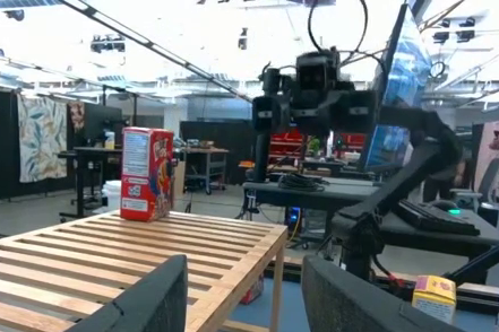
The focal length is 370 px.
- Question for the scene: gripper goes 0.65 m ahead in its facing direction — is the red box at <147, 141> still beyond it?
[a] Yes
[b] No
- [b]
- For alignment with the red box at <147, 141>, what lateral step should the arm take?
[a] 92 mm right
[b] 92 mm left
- [b]
